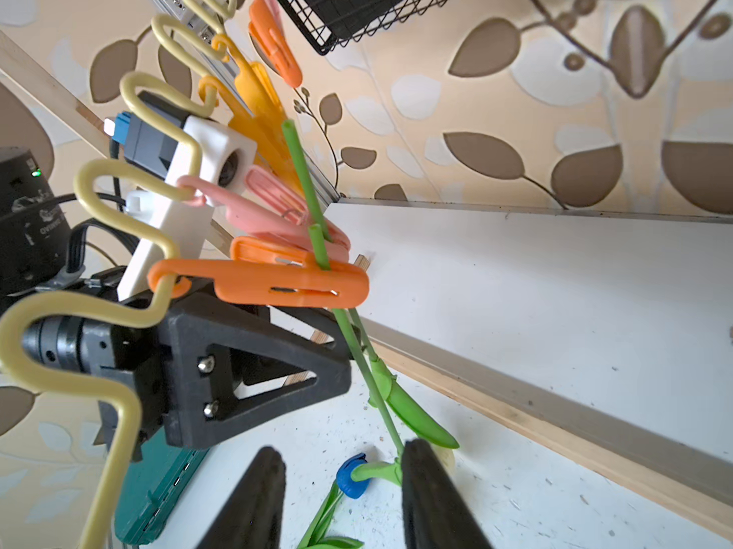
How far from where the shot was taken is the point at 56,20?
457mm

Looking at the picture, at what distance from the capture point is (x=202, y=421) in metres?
0.140

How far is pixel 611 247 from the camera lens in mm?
394

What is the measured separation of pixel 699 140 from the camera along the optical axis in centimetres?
31.1

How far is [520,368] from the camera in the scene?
374mm

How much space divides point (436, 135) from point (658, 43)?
0.761 feet

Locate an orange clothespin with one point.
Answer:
(291,283)

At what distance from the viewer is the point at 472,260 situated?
1.585ft

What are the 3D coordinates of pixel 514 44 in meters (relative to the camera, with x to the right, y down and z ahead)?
(0.135, -0.198, 0.323)

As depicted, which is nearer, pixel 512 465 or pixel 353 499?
pixel 512 465

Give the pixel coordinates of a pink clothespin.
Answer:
[265,214]

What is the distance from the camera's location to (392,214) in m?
0.647

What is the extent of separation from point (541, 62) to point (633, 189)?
16.3cm

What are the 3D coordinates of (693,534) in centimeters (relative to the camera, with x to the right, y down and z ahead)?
(22.3, 16.8, 25.4)

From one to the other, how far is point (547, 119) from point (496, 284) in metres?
0.180

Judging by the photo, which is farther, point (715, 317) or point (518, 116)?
point (518, 116)

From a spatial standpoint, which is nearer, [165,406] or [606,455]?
[165,406]

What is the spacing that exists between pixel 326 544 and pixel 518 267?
1.235 ft

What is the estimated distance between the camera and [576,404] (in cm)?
33.0
